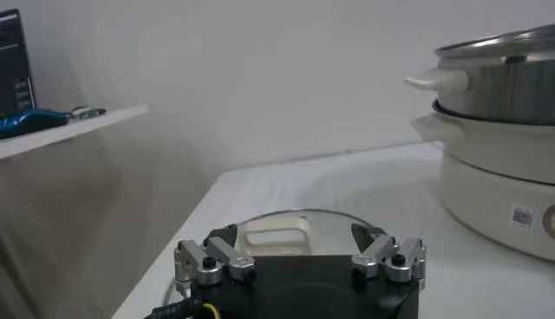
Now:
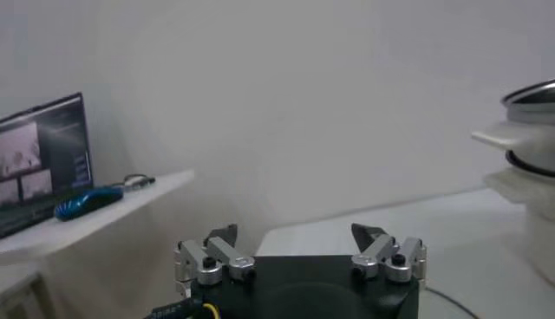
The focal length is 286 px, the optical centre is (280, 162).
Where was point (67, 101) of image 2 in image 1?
[2, 18]
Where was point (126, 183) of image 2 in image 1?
[73, 112]
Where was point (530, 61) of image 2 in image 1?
[478, 23]
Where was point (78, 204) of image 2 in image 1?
[14, 122]
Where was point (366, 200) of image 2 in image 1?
[318, 148]
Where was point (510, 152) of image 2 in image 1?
[436, 100]
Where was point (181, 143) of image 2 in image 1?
[136, 78]
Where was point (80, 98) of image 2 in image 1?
[17, 16]
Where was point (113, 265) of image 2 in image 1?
[65, 201]
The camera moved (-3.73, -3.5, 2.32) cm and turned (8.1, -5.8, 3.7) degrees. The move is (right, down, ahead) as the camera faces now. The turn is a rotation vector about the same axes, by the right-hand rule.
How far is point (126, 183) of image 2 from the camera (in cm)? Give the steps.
In image 1: (73, 112)
Lens distortion: small
Corrected for the turn = (73, 112) rotated by (-8.1, 5.8, -3.7) degrees = (115, 166)
Shift in y = 166 - 183 = -17 px
Pixels from centre = 166 - 162 = 4 px
Depth = (focal length × move down - pixels from centre × move ahead) / shift = (286 × (-3.5) - 4 × 2.32) / (-17) = (-1001 - 9.28) / (-17) = -1010.28 / (-17) = 59.4 cm
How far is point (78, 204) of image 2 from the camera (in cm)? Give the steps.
In image 1: (14, 122)
Lens distortion: small
Corrected for the turn = (14, 122) rotated by (-8.1, 5.8, -3.7) degrees = (64, 179)
Shift in y = 179 - 204 = -25 px
Pixels from centre = 179 - 162 = 17 px
Depth = (focal length × move down - pixels from centre × move ahead) / shift = (286 × (-3.5) - 17 × 2.32) / (-25) = (-1001 - 39.44) / (-25) = -1040.44 / (-25) = 41.6 cm
